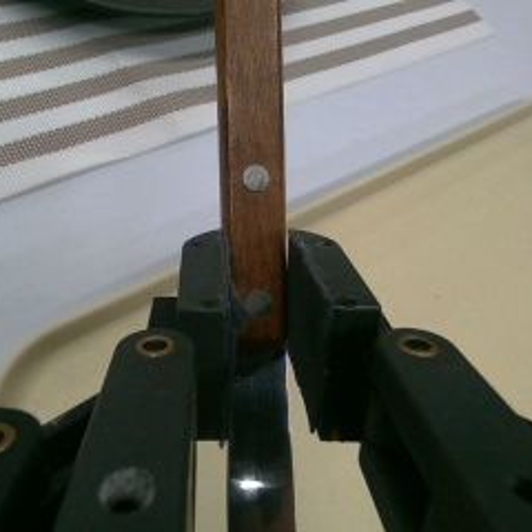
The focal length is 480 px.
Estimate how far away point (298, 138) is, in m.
0.24
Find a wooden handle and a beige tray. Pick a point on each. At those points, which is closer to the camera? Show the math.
Wooden handle: pixel (249, 56), depth: about 10.2 cm
Beige tray: pixel (506, 238), depth: about 24.6 cm
Comparison: 10.2 < 24.6
Closer: wooden handle
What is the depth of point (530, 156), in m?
0.28
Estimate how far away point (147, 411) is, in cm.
5.7
